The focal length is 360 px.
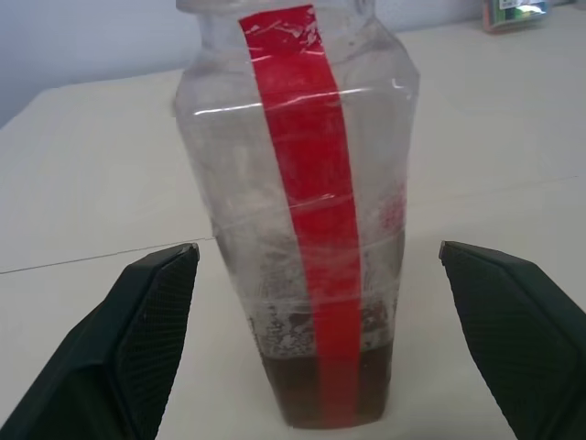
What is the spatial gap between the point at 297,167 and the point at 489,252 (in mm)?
50

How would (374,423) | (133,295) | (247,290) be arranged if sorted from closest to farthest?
1. (133,295)
2. (247,290)
3. (374,423)

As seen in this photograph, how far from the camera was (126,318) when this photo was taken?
63mm

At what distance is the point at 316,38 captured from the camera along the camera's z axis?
0.218ft

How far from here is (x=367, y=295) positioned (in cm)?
9.6

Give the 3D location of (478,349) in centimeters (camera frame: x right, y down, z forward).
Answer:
(4.3, 3.0, 8.3)

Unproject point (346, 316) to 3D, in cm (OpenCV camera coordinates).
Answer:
(1.4, 2.6, 9.9)

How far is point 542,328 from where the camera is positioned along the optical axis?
0.204 ft

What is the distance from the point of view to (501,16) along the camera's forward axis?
18.87 inches

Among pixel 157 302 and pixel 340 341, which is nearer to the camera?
pixel 157 302

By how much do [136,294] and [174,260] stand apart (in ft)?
0.059

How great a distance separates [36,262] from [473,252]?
284mm

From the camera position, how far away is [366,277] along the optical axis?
93 millimetres

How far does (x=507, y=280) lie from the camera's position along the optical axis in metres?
0.072

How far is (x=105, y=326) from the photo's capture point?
0.201ft

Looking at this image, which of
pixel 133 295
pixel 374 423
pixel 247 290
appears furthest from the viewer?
pixel 374 423

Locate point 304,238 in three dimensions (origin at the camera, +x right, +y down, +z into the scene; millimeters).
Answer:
(3, 4, 87)

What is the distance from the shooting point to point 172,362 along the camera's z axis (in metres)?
0.079

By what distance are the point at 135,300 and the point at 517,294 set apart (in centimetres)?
7.2

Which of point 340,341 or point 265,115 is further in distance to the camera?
point 340,341

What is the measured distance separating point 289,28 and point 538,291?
6.8 centimetres
